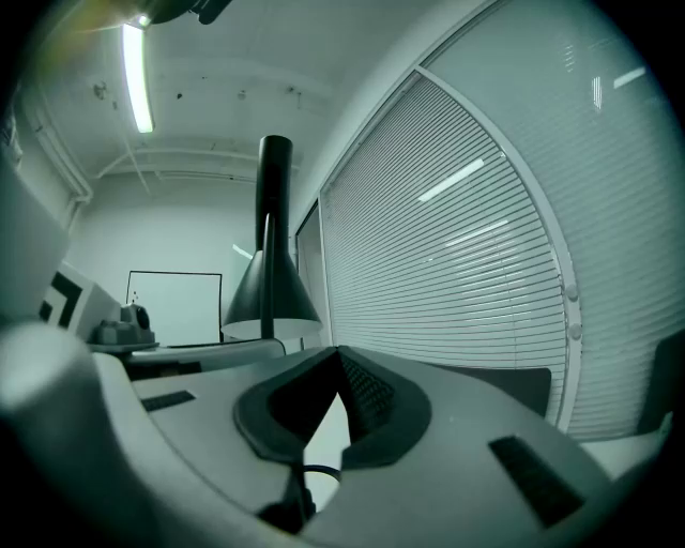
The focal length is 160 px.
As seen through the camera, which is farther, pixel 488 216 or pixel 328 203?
pixel 328 203

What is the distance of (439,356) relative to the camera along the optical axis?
484 mm

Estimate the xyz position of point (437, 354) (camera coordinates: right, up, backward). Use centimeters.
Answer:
(33.6, -29.9, -49.3)

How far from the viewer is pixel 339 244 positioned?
3.628 ft

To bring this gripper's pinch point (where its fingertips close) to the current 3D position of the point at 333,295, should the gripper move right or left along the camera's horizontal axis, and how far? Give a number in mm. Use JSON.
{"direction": "left", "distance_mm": 63}

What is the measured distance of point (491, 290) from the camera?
0.37m

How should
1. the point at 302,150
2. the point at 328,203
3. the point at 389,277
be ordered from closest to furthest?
the point at 389,277, the point at 328,203, the point at 302,150

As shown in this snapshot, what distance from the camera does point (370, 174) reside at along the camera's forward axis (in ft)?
2.78

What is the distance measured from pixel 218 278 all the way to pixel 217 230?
77.9cm

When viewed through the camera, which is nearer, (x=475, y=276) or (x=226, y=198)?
(x=475, y=276)

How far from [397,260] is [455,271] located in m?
0.26

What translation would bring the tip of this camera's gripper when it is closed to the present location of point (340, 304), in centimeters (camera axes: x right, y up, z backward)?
(-0.8, -16.9, -95.7)

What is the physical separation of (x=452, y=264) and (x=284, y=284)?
0.53 metres

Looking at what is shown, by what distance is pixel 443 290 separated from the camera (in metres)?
0.50

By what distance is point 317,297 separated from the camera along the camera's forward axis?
2.01 metres

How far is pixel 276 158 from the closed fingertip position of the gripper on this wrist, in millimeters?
219

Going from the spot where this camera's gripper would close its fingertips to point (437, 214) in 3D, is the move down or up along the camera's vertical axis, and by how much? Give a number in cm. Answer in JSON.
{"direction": "up", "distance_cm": 26.1}

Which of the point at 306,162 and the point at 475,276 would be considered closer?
the point at 475,276

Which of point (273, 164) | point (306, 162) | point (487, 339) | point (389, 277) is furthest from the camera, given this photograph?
point (306, 162)

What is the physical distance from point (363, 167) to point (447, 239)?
72.6cm

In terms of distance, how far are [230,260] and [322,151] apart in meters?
1.68

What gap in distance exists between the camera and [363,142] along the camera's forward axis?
92.2 centimetres

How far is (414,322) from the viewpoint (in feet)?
1.94

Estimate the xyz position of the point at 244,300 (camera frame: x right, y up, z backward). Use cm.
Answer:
(-10.9, -3.2, -16.1)

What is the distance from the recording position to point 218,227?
5.982 feet

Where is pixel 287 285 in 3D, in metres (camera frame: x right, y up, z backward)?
(-0.062, -0.016, -0.175)

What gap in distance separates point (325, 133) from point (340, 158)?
2.200ft
